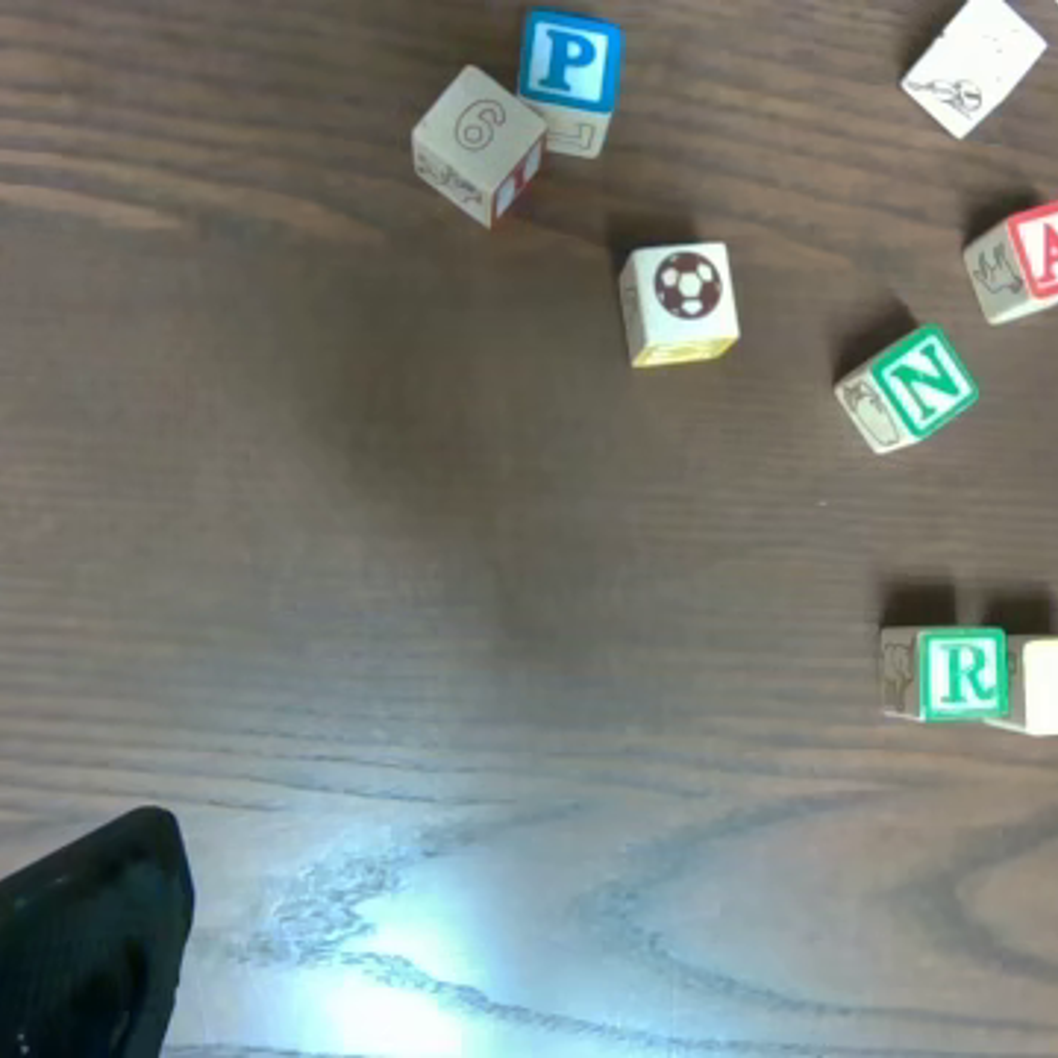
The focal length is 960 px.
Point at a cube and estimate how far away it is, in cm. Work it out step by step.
Location: (571, 45)
Edges: (522, 77), (615, 92)
Apparent size = √((615 - 522)² + (92 - 77)²) = 94 px
Physical size ≈ 2.9 cm
Depth = focal length × physical size / apparent size = 960 × 2.9 / 94 = 29.6 cm
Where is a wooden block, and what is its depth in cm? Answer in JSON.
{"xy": [983, 57], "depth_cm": 31.9}
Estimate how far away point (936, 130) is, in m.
0.347
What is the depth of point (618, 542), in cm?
31.7
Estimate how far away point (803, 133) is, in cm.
33.8
